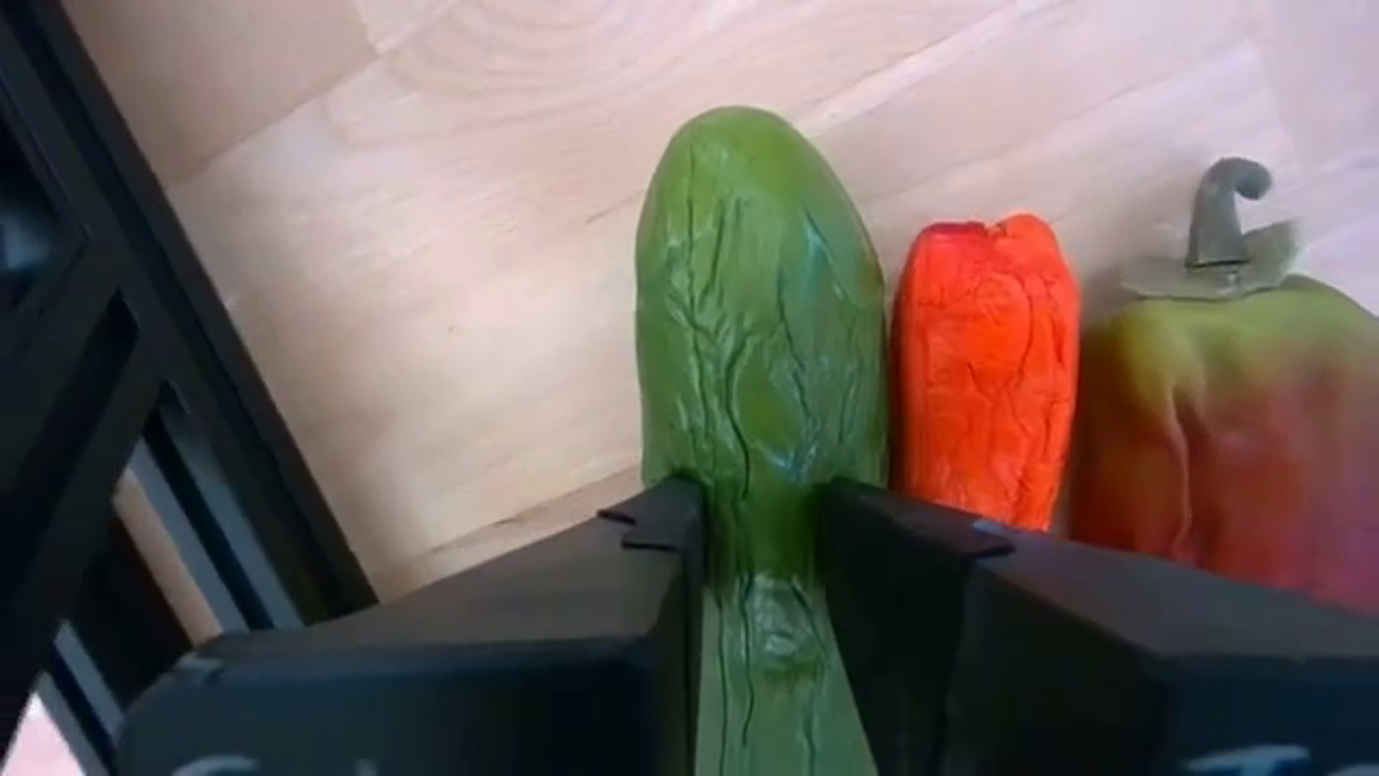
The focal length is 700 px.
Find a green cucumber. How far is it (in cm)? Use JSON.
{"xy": [759, 324], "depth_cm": 9.3}
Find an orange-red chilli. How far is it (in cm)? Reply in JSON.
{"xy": [981, 361], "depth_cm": 10.2}
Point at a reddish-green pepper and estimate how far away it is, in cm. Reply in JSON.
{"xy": [1229, 410], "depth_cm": 10.2}
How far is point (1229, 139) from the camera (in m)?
0.111
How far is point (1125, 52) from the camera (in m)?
0.110
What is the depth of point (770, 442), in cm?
9.5
